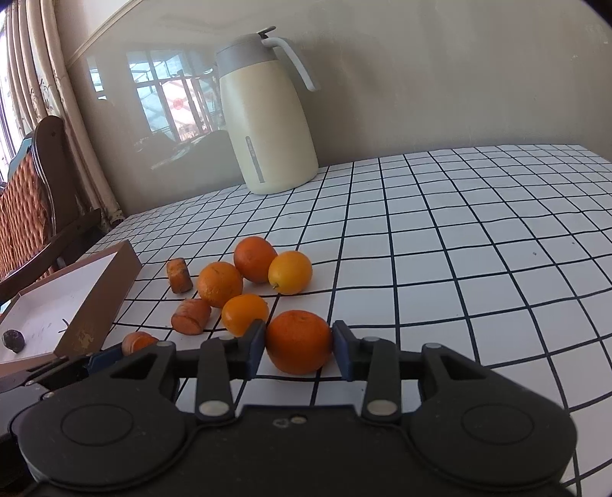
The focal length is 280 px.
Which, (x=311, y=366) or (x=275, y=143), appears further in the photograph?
(x=275, y=143)

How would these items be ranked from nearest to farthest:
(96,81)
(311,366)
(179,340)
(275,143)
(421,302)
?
(311,366) < (421,302) < (179,340) < (275,143) < (96,81)

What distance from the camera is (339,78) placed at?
445 mm

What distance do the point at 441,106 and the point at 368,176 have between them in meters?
0.221

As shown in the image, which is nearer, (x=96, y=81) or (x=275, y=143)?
(x=275, y=143)

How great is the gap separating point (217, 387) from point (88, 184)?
0.867 meters

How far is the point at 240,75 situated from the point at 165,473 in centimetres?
46.0

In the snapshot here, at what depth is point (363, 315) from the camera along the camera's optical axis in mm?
189

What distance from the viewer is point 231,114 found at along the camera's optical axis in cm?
40.6

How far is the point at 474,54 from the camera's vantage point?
1.134ft

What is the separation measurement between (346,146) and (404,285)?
39.3 centimetres

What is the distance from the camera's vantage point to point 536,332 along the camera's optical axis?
125mm

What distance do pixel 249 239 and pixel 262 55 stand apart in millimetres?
316

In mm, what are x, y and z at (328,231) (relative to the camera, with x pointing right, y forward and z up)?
(31, 302, 29)

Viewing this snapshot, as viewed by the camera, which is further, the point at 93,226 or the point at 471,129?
the point at 93,226

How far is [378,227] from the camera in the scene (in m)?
0.283

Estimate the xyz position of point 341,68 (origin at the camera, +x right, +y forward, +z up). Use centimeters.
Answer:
(7.7, 43.2, 34.9)

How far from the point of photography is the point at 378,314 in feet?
0.612

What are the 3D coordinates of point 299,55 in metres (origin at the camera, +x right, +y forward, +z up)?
(0.001, 0.345, 0.303)

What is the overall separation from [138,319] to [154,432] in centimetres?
25.8

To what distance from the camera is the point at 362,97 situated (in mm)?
455

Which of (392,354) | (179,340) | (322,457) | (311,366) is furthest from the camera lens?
(179,340)

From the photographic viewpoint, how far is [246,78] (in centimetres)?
36.4
